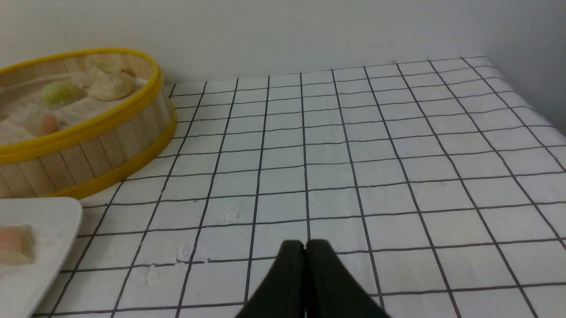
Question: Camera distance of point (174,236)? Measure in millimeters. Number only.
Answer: 346

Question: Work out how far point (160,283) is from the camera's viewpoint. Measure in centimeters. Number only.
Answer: 30.7

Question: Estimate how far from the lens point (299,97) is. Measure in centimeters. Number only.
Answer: 52.7

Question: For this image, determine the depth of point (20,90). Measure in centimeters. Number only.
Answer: 49.8

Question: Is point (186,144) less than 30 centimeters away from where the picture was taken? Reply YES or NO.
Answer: NO.

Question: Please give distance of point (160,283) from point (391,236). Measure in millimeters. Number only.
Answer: 182

